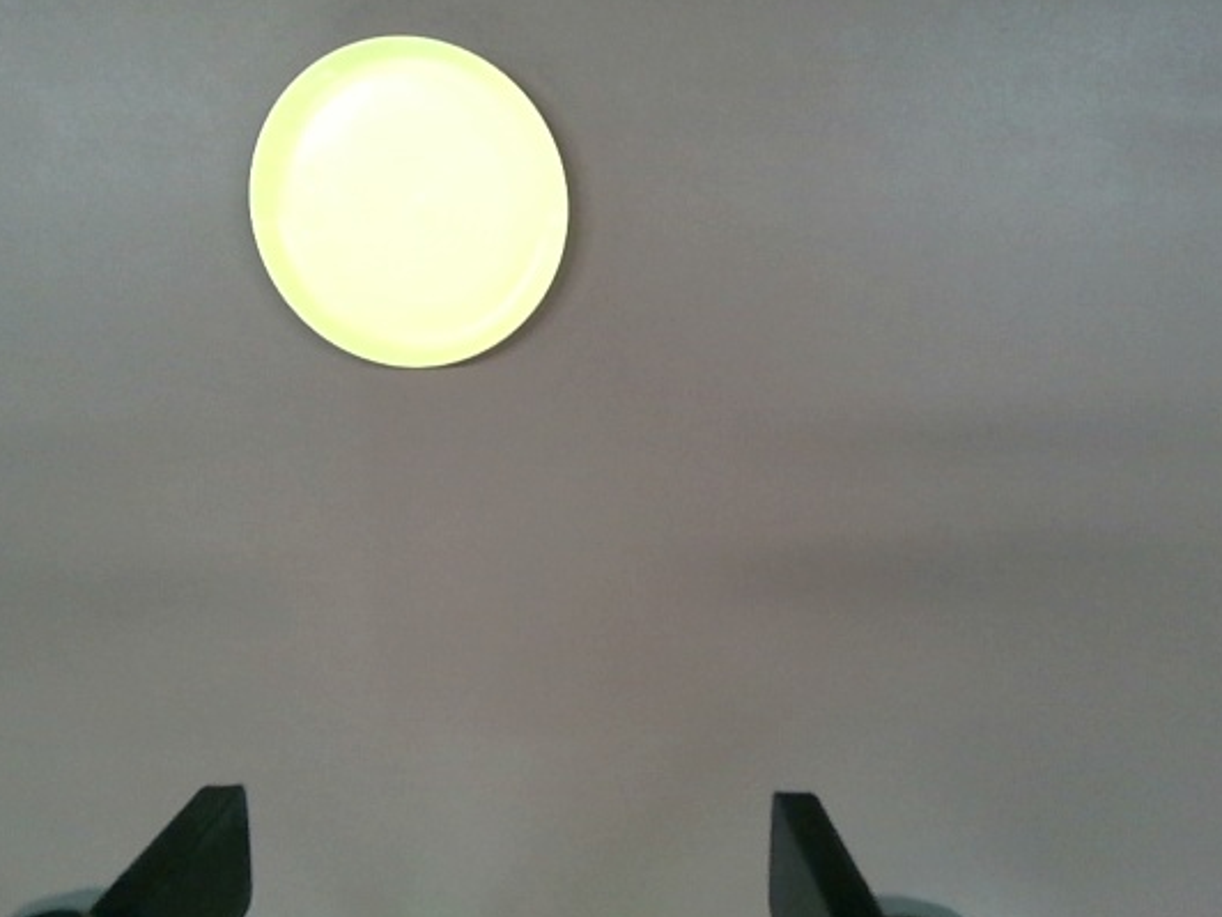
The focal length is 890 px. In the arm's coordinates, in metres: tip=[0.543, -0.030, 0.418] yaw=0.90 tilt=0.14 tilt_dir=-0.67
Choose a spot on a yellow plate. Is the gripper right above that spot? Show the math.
Yellow plate: at (405, 166)
Spot straight below the gripper: (553, 416)
Error right in the image: about -0.084 m
Error up in the image: about 0.152 m
Image right, in the arm's axes = (cos(yaw), sin(yaw)) = (cos(0.90), sin(0.90)) = (0.622, 0.783)
Image up, in the arm's axes = (-sin(yaw), cos(yaw)) = (-0.783, 0.622)
Move = error right * image right + error up * image up = -0.084 * (0.622, 0.783) + 0.152 * (-0.783, 0.622) = (-0.171, 0.029) m
Target = tip + move = (0.543, -0.030) + (-0.171, 0.029) = (0.372, -0.001) m
Length of the move = sqrt((-0.171)^2 + 0.029^2) = 0.173 m
Lined up (within 0.02 m)? 0.173 >= 0.02, so no
